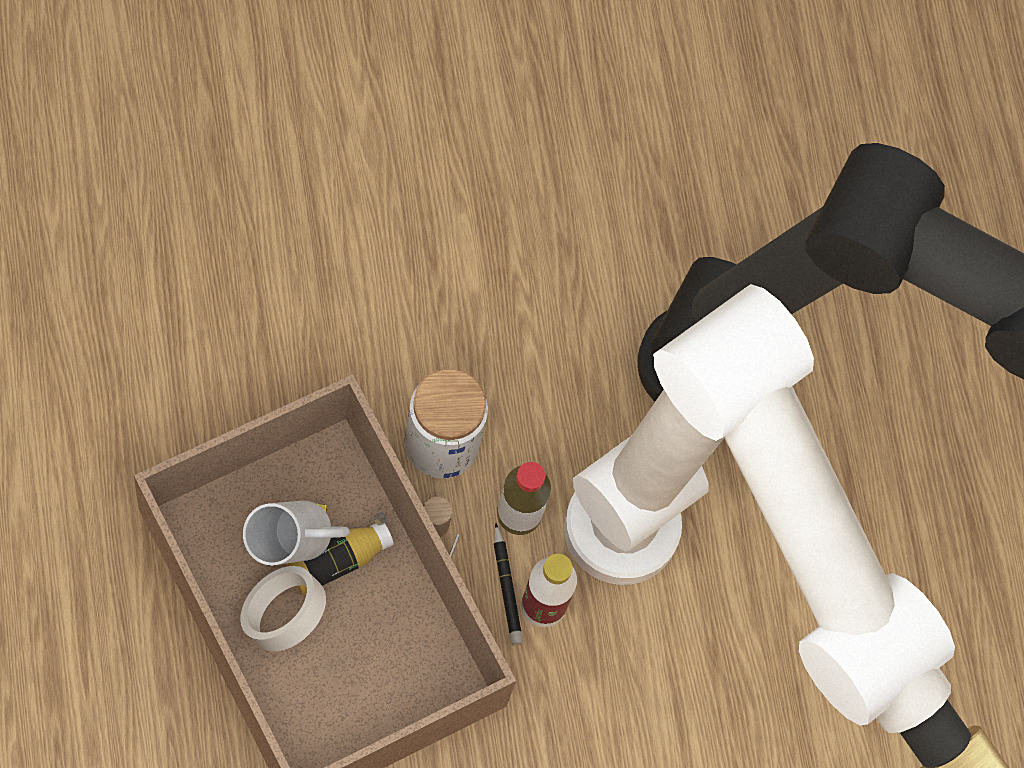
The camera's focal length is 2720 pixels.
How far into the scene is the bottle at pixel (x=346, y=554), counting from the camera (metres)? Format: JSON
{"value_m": 2.96}
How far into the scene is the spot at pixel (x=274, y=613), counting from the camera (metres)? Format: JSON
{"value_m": 2.97}
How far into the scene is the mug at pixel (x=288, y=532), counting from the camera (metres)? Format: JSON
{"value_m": 2.95}
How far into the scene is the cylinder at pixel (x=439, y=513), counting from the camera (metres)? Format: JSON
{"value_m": 2.97}
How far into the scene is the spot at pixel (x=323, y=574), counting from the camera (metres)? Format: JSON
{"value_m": 2.95}
